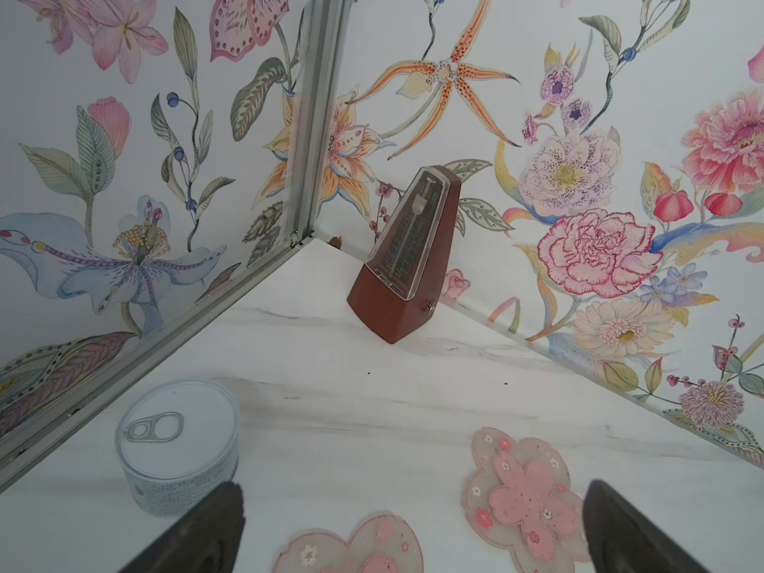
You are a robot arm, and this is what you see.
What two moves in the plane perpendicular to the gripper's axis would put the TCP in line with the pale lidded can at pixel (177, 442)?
left by 16.1 centimeters, down by 10.2 centimeters

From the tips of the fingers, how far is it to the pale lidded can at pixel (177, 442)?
22.4 centimeters

